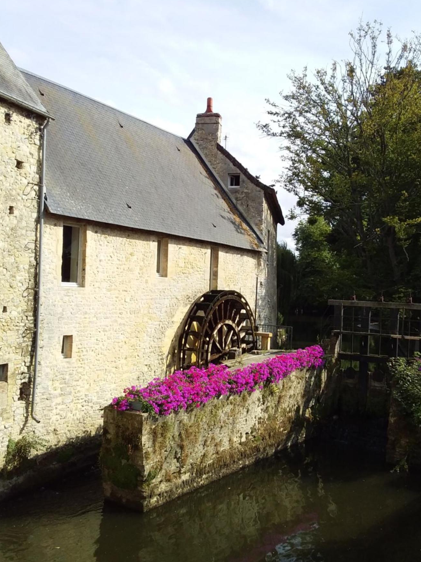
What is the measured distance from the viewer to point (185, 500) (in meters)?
8.57

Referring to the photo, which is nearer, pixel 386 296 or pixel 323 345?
pixel 323 345

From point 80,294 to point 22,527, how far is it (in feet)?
13.2

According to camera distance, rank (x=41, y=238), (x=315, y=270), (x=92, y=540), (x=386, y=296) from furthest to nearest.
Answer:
1. (x=315, y=270)
2. (x=386, y=296)
3. (x=41, y=238)
4. (x=92, y=540)

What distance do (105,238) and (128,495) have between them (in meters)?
4.85

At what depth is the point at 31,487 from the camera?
8.77 metres

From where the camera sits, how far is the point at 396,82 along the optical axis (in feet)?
50.8

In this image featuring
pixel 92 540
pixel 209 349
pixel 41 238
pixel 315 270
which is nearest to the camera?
pixel 92 540

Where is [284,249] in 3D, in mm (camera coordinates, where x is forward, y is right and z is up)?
(23681, 3348, 1438)

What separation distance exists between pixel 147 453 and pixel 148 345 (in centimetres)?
405

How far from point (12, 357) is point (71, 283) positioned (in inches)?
75.2

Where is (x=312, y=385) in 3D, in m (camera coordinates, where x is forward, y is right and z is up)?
(12.45, 2.42, -2.49)

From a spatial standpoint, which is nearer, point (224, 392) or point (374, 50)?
point (224, 392)

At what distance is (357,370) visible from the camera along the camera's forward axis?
48.0ft

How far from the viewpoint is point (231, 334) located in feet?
47.1

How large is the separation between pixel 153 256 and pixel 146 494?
5474 mm

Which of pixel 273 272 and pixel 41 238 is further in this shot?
pixel 273 272

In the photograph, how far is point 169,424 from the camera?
8.23m

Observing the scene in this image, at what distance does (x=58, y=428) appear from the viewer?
9453 mm

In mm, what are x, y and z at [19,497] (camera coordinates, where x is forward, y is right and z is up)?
(8477, -3079, -3479)

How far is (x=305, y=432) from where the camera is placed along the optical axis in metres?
12.3

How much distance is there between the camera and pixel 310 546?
24.7 ft

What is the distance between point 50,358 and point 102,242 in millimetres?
2471
